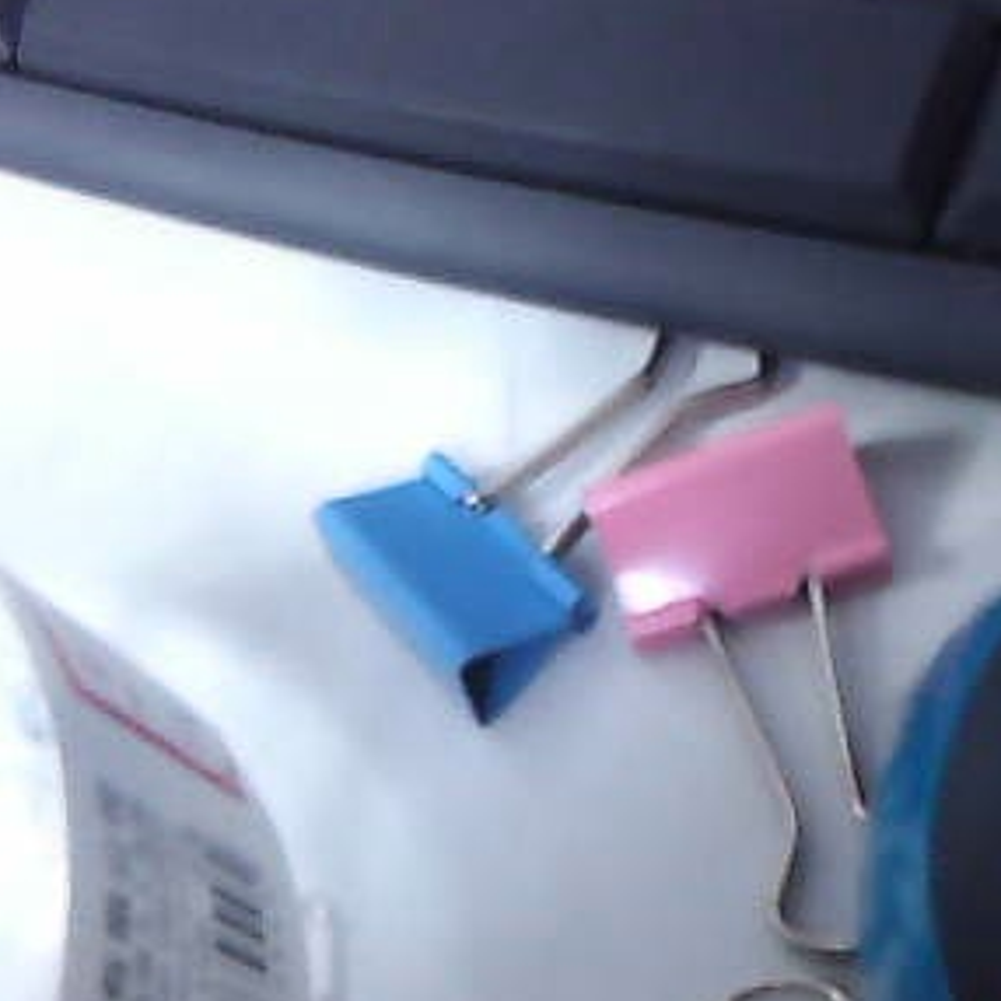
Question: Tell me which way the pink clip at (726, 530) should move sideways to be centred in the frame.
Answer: left

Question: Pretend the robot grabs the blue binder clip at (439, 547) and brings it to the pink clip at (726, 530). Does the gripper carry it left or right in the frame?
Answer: right

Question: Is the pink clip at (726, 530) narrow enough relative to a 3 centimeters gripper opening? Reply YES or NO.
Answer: YES

